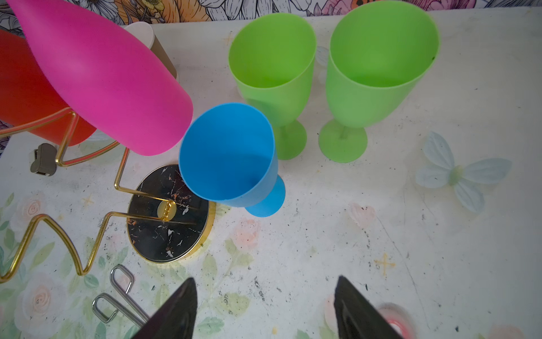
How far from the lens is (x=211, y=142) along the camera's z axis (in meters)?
0.193

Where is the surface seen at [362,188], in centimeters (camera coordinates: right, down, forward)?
(14.7, 1.4, 28.6)

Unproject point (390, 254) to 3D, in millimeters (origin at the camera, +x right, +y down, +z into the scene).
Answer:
(171, 96, 258)

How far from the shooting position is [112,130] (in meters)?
0.158

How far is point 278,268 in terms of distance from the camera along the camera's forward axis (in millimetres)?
281

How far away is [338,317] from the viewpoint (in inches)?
3.42

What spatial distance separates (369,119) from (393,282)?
0.203 metres

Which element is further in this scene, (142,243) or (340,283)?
(142,243)

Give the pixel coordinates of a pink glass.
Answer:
[108, 79]

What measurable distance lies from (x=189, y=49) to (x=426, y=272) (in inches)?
22.78

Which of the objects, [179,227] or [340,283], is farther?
[179,227]

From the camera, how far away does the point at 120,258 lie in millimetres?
334

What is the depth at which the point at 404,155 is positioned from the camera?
0.943ft

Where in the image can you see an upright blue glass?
[229, 158]

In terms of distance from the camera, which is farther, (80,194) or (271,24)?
(80,194)

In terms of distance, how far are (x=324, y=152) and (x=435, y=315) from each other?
9.49 inches

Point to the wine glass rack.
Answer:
(167, 219)

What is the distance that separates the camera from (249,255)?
0.962ft

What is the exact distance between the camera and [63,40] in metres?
0.115
